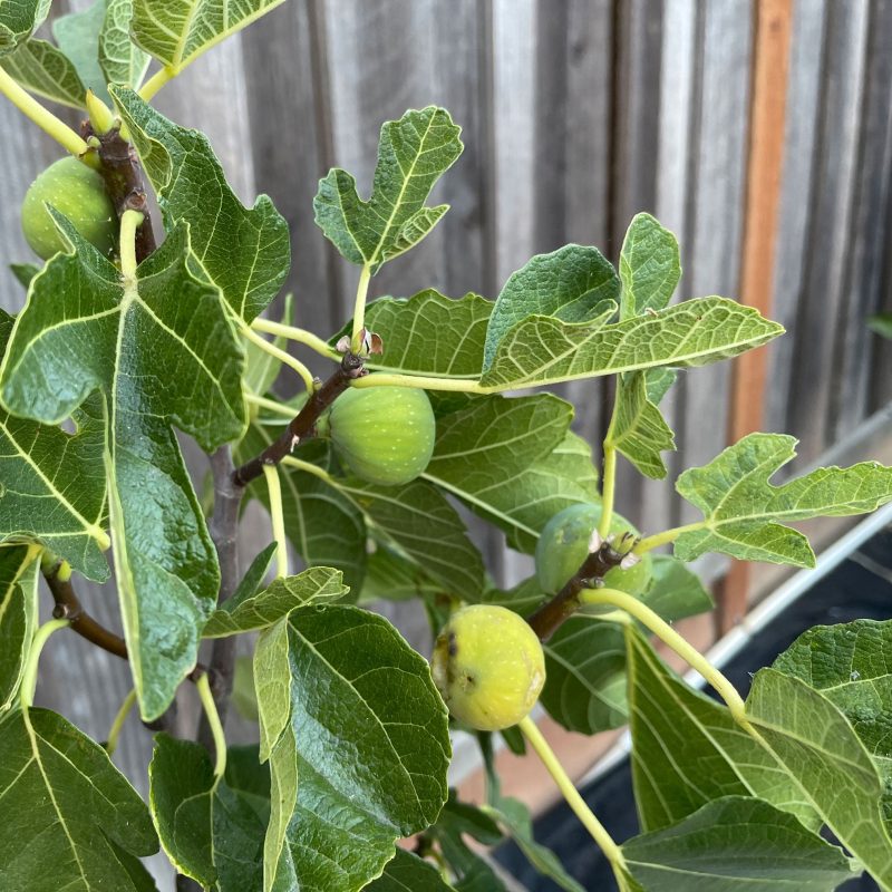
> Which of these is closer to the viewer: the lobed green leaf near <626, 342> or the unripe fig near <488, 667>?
the lobed green leaf
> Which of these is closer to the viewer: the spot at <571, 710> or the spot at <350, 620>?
the spot at <350, 620>
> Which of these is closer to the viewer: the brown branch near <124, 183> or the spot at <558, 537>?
the brown branch near <124, 183>
